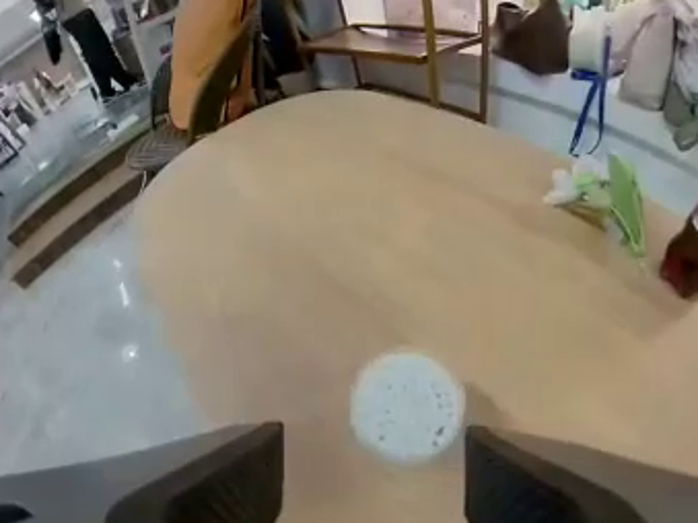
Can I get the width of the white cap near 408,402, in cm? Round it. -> 6 cm.
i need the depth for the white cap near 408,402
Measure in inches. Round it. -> 6 in.
